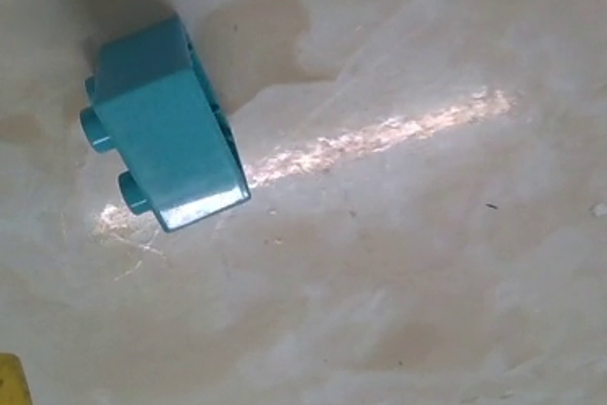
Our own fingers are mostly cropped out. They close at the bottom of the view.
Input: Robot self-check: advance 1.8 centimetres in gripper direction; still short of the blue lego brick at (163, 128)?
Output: yes
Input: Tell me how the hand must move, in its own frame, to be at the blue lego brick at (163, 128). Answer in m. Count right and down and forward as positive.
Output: (-0.030, -0.024, 0.040)
